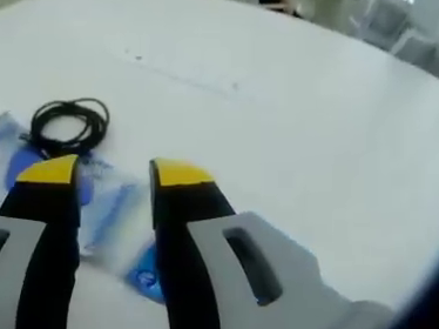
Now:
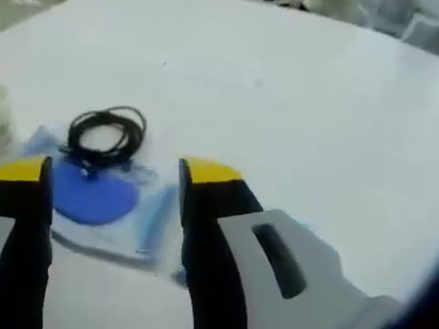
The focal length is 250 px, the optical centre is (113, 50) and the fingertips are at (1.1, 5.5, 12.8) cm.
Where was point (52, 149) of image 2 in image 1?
[13, 137]
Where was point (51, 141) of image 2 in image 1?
[13, 128]
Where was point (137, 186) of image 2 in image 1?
[93, 179]
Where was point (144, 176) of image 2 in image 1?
[101, 170]
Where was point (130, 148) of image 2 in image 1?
[92, 140]
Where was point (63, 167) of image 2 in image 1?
[22, 156]
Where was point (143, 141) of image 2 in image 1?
[105, 133]
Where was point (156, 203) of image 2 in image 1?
[111, 198]
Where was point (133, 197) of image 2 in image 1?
[88, 191]
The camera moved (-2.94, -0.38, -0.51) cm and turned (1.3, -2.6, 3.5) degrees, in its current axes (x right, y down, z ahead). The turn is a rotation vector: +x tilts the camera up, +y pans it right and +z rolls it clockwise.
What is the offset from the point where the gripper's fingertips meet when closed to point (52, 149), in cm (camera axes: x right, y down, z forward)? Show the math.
Match in image 1: (13, 137)
Lens distortion: too large to triangulate
Depth by eye ≈ 30.7 cm
Right of the camera ≈ -8.1 cm
Down from the camera ≈ 13.2 cm
From the fingertips = (right, down, depth) − fingertips = (-8.1, 13.2, 30.7) − (1.1, 5.5, 12.8) = (-9.2, 7.7, 17.9) cm
Between the fingers? no
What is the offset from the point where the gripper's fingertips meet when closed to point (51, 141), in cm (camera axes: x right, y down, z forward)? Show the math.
Match in image 1: (13, 128)
Lens distortion: too large to triangulate
Depth by eye ≈ 31.5 cm
Right of the camera ≈ -8.4 cm
Down from the camera ≈ 12.3 cm
From the fingertips = (right, down, depth) − fingertips = (-8.4, 12.3, 31.5) − (1.1, 5.5, 12.8) = (-9.5, 6.8, 18.7) cm
Between the fingers? no
